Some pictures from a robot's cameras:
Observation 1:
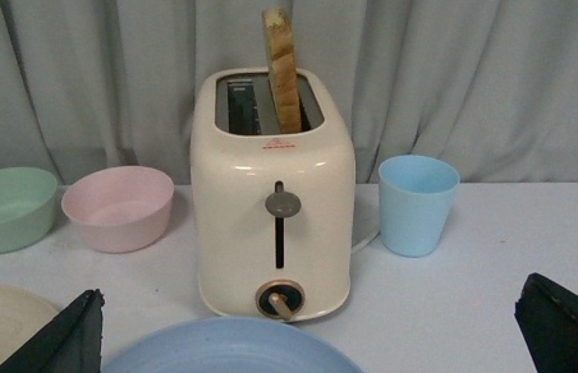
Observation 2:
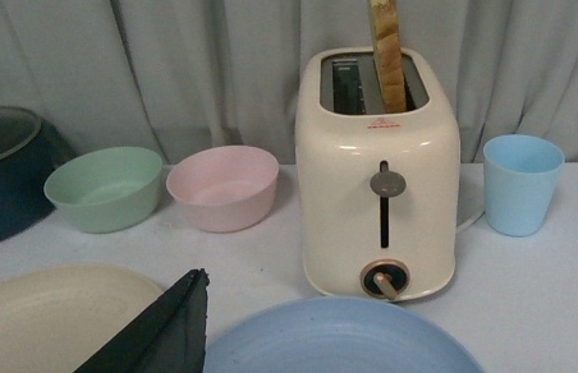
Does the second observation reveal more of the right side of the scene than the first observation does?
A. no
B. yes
A
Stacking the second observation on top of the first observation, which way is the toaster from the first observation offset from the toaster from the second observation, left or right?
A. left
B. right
A
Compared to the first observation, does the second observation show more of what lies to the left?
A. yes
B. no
A
